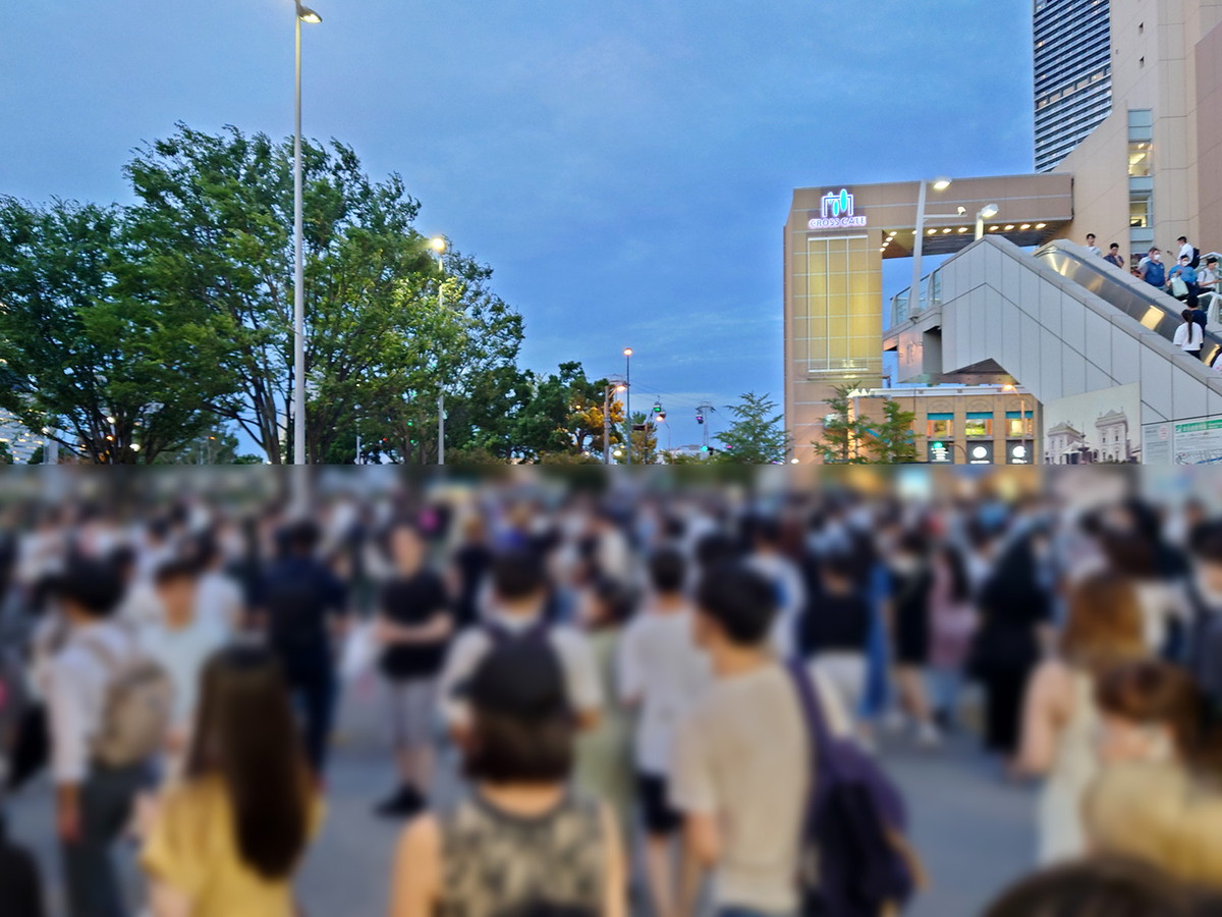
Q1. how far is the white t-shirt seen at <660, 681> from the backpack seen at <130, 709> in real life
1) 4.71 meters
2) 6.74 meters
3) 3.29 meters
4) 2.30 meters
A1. 4)

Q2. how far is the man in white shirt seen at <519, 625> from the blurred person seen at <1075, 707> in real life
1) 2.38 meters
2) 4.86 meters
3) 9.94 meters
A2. 1)

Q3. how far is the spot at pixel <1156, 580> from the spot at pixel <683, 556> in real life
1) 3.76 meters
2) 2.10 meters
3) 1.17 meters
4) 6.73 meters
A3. 2)

